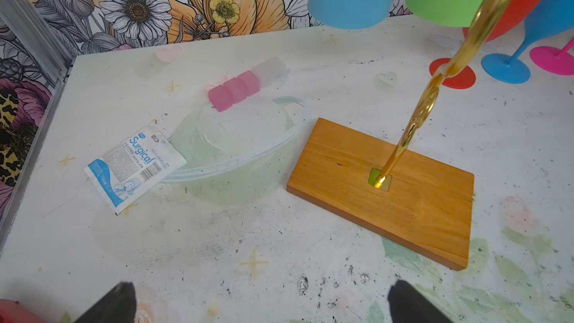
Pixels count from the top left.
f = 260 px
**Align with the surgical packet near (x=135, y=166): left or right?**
left

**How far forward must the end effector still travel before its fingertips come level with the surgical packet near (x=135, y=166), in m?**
~0.267 m

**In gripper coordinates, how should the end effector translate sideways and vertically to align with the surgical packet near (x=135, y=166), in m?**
left by 0.187 m / down by 0.103 m

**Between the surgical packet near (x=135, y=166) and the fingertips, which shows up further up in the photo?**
the surgical packet near (x=135, y=166)

